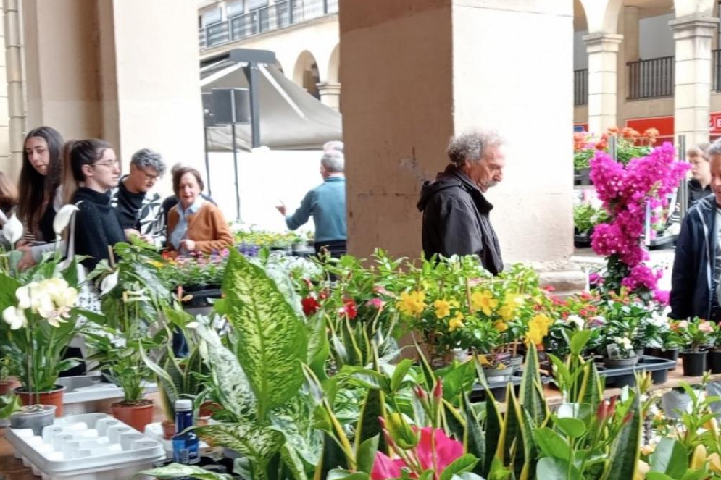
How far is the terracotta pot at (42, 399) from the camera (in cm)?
270.9
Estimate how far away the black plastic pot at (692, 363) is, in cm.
325.6
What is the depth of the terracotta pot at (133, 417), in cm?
262.1
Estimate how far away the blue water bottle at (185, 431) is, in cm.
218.0
